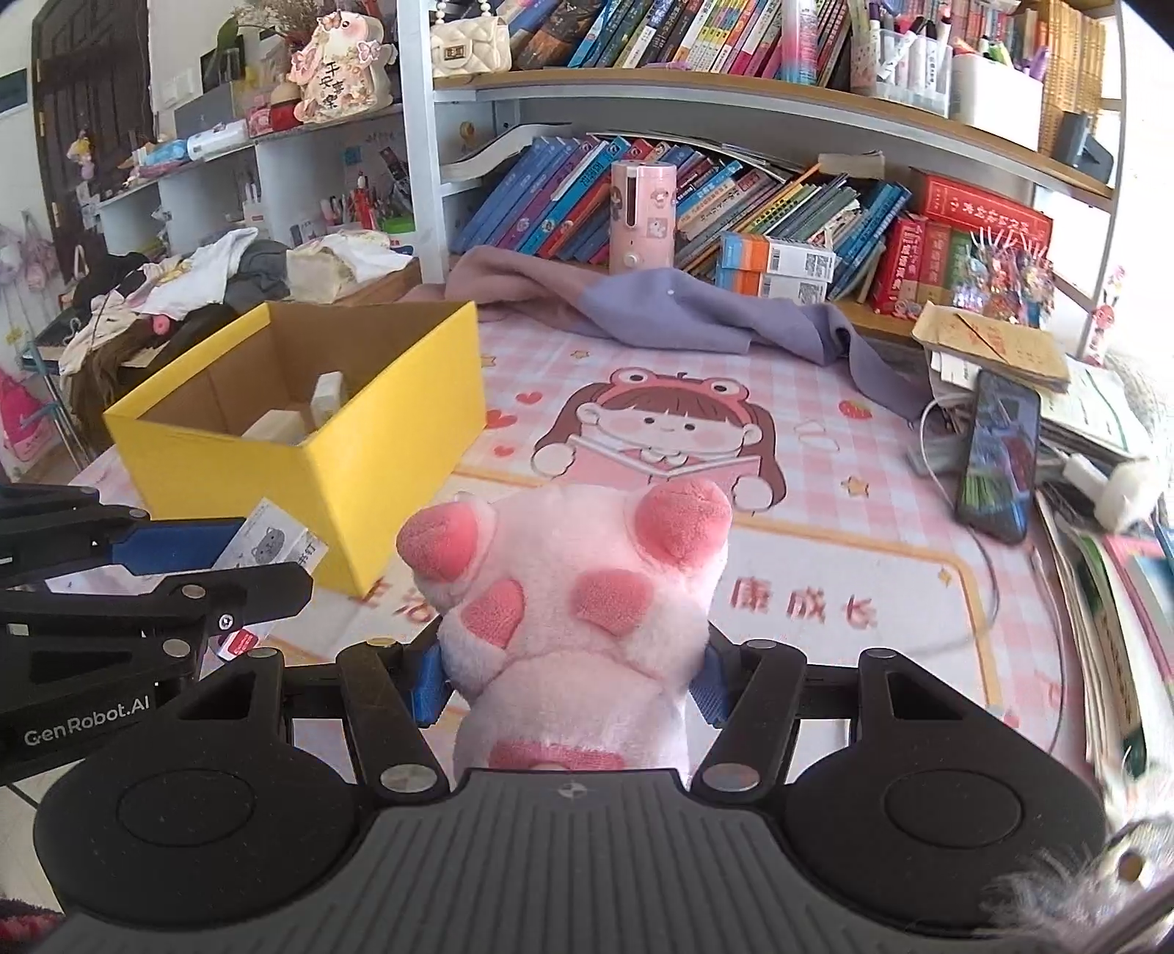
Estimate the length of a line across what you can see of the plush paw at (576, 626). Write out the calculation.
Real span ~ 5.5 cm
Opposite edges: (439, 628), (708, 625)
Apparent span = sqrt((708 - 439)**2 + (628 - 625)**2) = 269 px
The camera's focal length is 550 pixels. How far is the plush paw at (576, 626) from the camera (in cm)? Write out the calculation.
Depth = focal length * real span / apparent span = 550 * 5.5 / 269 = 11.2 cm
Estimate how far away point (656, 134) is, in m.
0.629
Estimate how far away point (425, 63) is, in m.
0.543
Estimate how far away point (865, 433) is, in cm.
47.3
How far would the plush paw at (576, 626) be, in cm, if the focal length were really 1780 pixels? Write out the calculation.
Depth = focal length * real span / apparent span = 1780 * 5.5 / 269 = 36.4 cm
